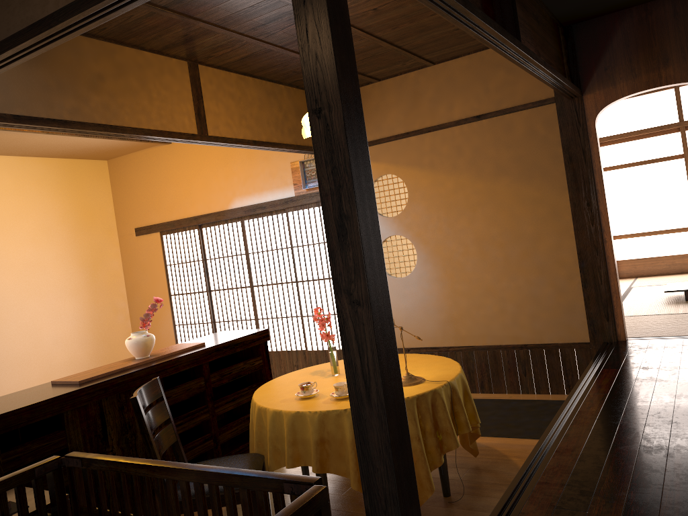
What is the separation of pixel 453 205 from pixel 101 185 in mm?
4786

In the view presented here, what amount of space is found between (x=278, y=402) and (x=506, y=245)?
270 cm

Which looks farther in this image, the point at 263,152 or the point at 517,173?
the point at 263,152

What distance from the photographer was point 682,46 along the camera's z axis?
4435 millimetres

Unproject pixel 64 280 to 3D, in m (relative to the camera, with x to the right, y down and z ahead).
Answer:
(-3.36, 0.48, 7.18)

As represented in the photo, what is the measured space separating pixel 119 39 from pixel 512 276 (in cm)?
361

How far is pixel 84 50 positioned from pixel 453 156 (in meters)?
3.16

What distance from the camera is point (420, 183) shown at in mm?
5605

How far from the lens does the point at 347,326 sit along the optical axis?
154 cm

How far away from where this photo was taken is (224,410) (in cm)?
415

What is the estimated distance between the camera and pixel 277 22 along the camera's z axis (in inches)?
154

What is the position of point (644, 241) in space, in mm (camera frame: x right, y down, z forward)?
(6112, 16, 12107)

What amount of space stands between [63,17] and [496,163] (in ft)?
12.9

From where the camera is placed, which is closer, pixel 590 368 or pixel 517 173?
pixel 590 368

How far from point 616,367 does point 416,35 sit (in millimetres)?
2817

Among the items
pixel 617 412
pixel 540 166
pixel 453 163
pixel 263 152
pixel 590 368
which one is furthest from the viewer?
pixel 263 152

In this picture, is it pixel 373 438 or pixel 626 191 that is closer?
pixel 373 438

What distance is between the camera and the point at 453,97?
17.6 feet

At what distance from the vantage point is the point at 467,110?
5.32 meters

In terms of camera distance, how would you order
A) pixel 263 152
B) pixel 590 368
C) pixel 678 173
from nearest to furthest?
pixel 590 368 < pixel 263 152 < pixel 678 173

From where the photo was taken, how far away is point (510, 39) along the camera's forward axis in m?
3.03

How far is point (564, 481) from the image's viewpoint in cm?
248

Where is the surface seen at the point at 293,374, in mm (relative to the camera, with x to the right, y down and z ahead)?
(-351, 927, 4125)
